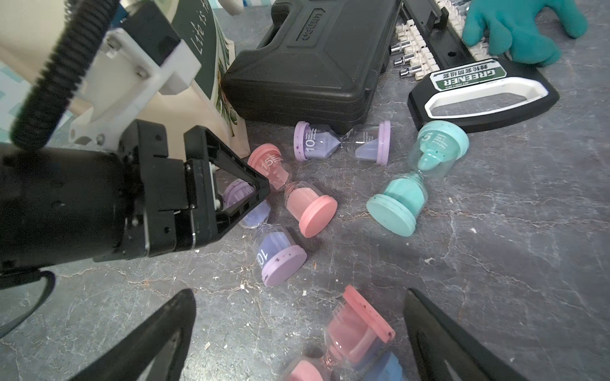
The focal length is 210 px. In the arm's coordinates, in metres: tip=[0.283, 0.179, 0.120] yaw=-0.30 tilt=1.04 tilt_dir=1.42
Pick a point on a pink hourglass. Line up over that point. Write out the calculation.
Pink hourglass: at (356, 326)
Going straight down, the gripper lands at: (331, 316)
Error right in the image ≈ 0.021 m
Error up in the image ≈ -0.007 m
Image right, in the arm's axes = (cos(yaw), sin(yaw)) = (cos(-0.30), sin(-0.30)) = (0.955, -0.296)
Image up, in the arm's axes = (-sin(yaw), cos(yaw)) = (0.296, 0.955)
Move = error right × image right + error up × image up = 0.021 × (0.955, -0.296) + (-0.007) × (0.296, 0.955) = (0.018, -0.013) m
New position = tip + move = (0.283, 0.179) + (0.018, -0.013) = (0.301, 0.166) m
Distance to move = √(0.018² + (-0.013)²) = 0.022 m
Lined up to begin with (within 0.02 m)? 0.022 ≥ 0.02, so no
